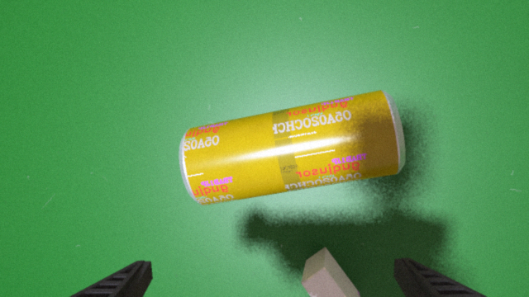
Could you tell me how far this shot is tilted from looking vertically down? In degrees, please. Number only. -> 10
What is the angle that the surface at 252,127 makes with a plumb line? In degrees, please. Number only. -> 50
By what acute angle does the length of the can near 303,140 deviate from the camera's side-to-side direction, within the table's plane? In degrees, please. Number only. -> 10
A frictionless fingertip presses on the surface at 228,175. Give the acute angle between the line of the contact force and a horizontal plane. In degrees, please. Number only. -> 69
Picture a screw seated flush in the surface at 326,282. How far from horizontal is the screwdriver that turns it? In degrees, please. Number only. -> 90
